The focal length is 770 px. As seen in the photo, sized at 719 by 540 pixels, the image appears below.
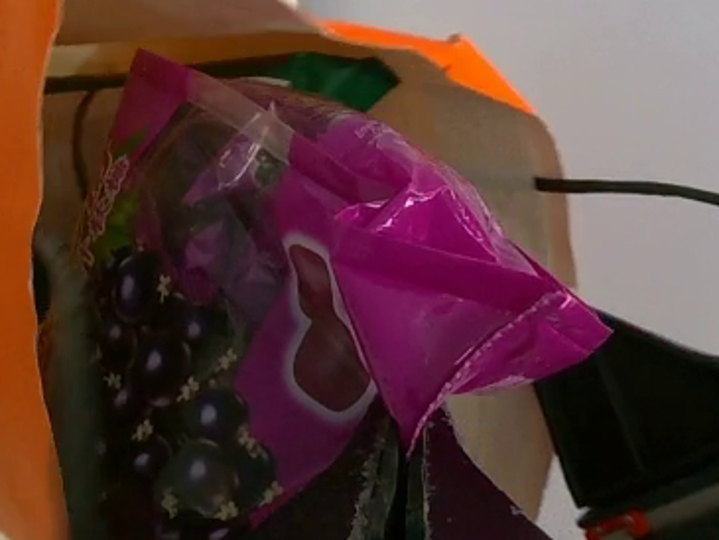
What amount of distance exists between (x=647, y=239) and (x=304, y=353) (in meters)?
0.61

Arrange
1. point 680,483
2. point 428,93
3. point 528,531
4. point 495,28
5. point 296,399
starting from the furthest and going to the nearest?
point 495,28 → point 428,93 → point 680,483 → point 296,399 → point 528,531

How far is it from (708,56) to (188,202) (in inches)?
25.02

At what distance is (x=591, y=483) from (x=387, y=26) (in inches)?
25.40

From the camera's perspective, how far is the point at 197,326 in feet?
0.60

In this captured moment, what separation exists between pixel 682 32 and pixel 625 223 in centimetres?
18.6

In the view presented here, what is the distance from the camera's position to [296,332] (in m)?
0.16

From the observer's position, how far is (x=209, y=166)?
18.5 centimetres

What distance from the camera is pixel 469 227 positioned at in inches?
5.27

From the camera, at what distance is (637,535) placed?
8.74 inches

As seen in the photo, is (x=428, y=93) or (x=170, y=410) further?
(x=428, y=93)

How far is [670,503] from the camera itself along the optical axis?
220 millimetres

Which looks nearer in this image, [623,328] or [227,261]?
[227,261]

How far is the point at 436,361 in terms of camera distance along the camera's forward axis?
12.4 cm

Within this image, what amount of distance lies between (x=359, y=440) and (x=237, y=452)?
6.1cm

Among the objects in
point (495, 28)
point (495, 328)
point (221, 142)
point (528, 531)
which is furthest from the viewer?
point (495, 28)

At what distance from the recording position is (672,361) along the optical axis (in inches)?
9.09

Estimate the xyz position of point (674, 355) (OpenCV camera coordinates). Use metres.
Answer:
(0.099, 0.027, 0.231)

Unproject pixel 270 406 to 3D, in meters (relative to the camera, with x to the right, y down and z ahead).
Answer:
(-0.018, 0.029, 0.164)

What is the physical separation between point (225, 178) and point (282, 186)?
0.02m

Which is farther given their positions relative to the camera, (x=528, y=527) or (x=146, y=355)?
(x=146, y=355)

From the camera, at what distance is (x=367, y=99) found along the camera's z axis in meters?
0.27

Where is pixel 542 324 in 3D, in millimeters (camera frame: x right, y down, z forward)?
(31, 9, 126)
